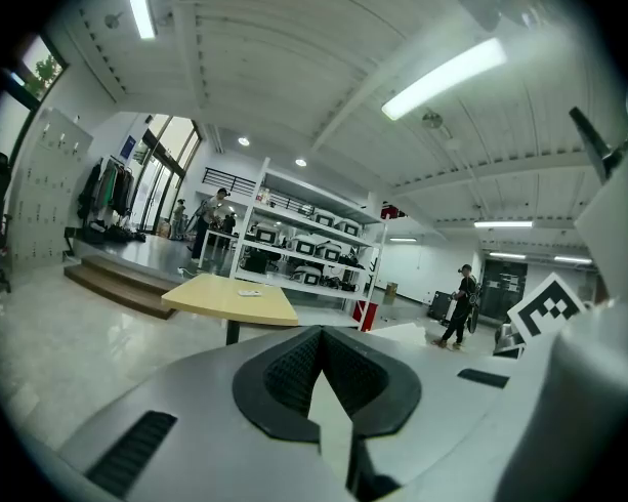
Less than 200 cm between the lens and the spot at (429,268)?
Nope.
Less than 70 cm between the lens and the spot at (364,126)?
Nope.
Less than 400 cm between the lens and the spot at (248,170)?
Nope.
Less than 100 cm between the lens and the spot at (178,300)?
Yep.
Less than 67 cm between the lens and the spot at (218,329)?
Nope.
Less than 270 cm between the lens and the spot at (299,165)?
Nope.
